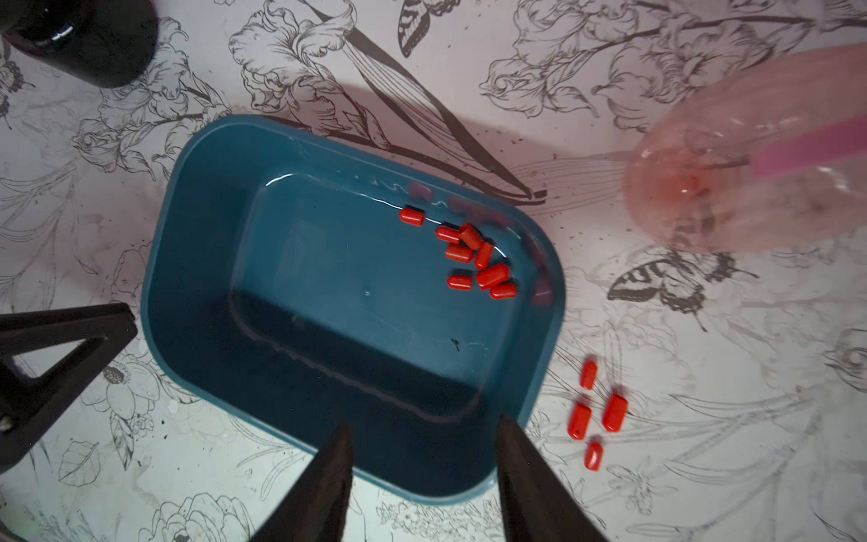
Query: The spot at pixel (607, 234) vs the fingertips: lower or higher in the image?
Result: higher
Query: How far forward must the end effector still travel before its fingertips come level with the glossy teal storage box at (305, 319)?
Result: 5.4 in
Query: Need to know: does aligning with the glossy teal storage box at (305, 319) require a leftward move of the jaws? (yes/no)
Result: yes
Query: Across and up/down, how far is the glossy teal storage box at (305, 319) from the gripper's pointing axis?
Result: left by 3.9 in and down by 2.3 in
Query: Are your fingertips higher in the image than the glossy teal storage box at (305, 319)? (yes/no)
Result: no
